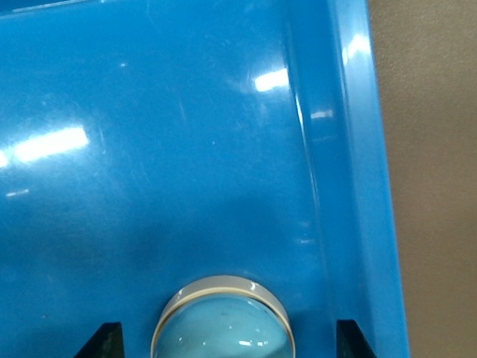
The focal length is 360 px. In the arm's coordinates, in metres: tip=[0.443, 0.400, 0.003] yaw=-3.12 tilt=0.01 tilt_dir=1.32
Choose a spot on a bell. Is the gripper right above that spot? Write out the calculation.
Bell: at (224, 339)
Where the gripper would land: (229, 327)
Offset right in the picture ≈ 0.000 m
Offset up in the picture ≈ 0.007 m (as if seen from straight overhead; perspective puts the point's pixel below the landing spot)
Picture right, in the arm's axes = (cos(yaw), sin(yaw)) = (cos(-3.12), sin(-3.12)) = (-1.000, -0.022)
Picture up, in the arm's axes = (-sin(yaw), cos(yaw)) = (0.022, -1.000)
Move = offset right × picture right + offset up × picture up = 0.000 × (-1.000, -0.022) + 0.007 × (0.022, -1.000) = (0.000, -0.007) m
Target = tip + move = (0.443, 0.400) + (0.000, -0.007) = (0.443, 0.393) m
Length of the move = √(0.000² + (-0.007)²) = 0.007 m
Lined up (within 0.02 m)? 0.007 < 0.02, so yes
